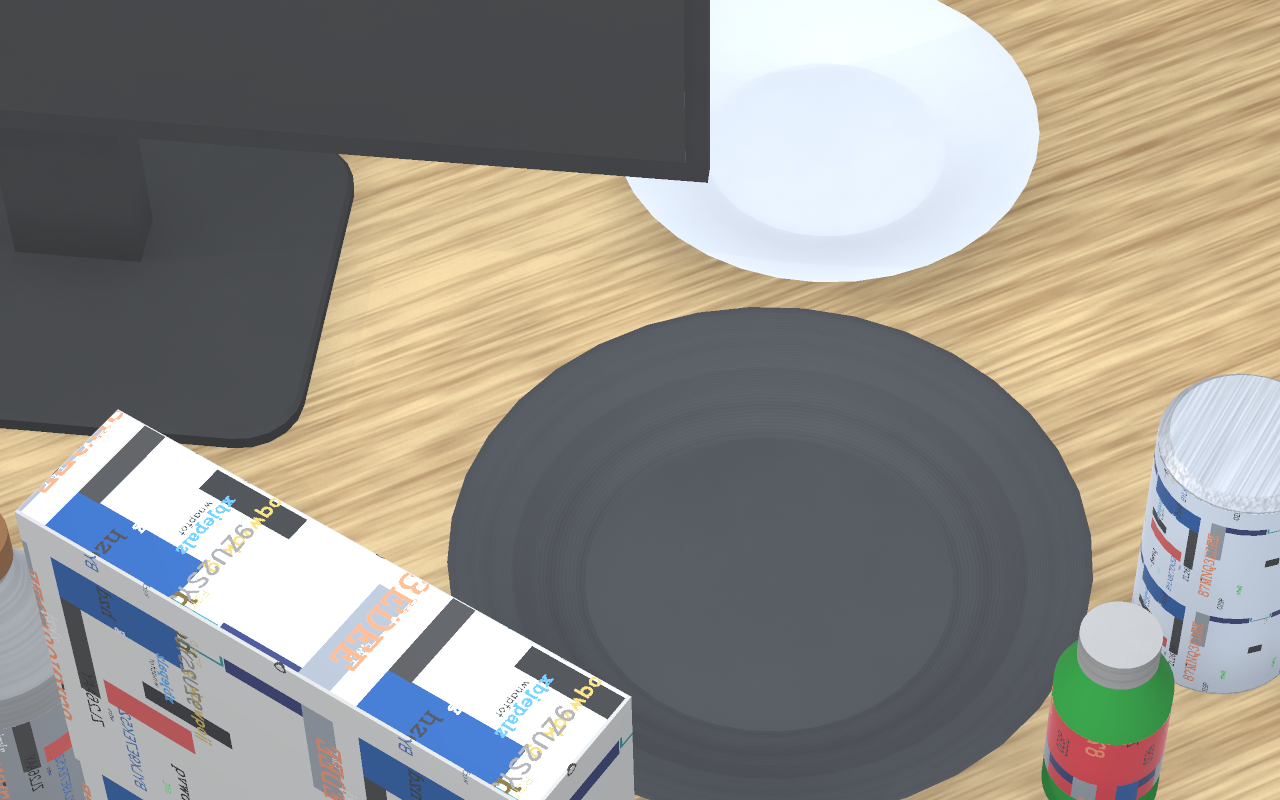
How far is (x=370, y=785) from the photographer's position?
3.466 ft

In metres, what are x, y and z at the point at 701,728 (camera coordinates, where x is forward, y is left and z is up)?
(1.356, -0.024, -0.126)

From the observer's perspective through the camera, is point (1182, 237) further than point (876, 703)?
Yes

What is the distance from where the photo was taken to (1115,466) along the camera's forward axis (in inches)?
56.80

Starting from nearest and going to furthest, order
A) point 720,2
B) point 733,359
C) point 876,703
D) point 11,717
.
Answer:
point 11,717 → point 876,703 → point 733,359 → point 720,2

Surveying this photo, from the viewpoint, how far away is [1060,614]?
1.37m

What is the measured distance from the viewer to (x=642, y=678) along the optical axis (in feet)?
4.51

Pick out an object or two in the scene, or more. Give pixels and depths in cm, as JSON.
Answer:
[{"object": "plate", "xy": [851, 139], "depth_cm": 155.8}, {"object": "can", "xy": [1216, 534], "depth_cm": 129.1}]

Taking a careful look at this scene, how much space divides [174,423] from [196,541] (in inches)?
15.35

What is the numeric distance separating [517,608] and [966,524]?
0.18m

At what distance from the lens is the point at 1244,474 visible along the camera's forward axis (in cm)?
128.3

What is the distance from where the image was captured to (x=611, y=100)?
54.54 inches

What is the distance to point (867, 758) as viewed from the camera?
1337 millimetres

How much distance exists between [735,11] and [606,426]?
9.66 inches

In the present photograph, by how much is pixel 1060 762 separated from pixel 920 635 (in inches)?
3.74

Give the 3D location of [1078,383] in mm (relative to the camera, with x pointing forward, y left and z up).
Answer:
(1471, -183, 7)

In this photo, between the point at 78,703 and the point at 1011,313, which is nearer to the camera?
the point at 78,703

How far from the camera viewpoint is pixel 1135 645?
4.167 feet
